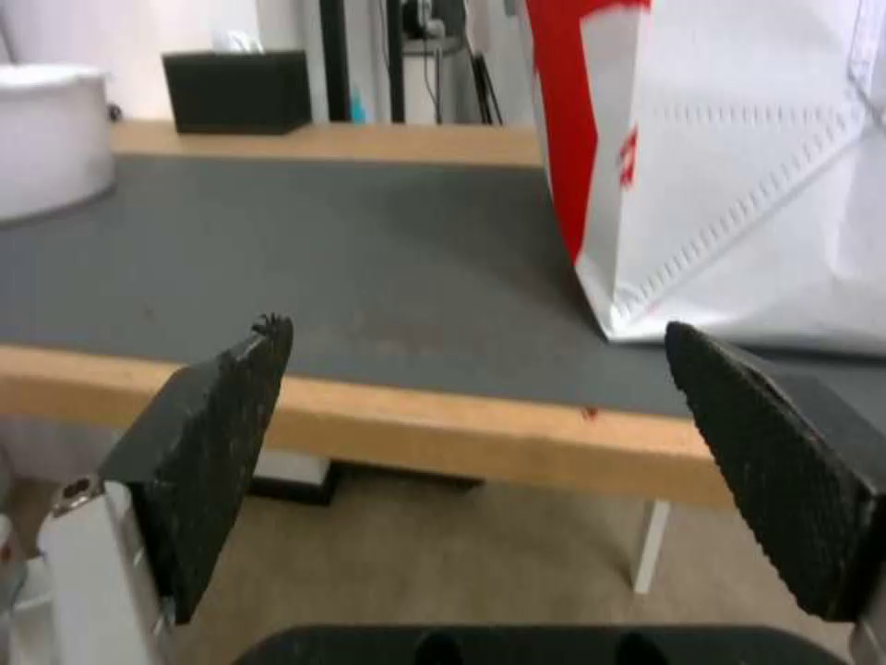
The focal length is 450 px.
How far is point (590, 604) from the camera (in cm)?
101.0
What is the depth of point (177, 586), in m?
0.077
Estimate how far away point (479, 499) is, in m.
1.238
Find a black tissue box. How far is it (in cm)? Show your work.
Position in the image: (222, 93)
Edges: (169, 93), (309, 92)
Size in pixels = √((309 − 169)² + (93 − 92)²) = 140 px
Physical size ≈ 23.1 cm
Distance = focal length × physical size ÷ size in pixels = 450 × 23.1 ÷ 140 = 74.2 cm
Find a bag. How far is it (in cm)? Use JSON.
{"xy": [712, 130], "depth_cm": 23.2}
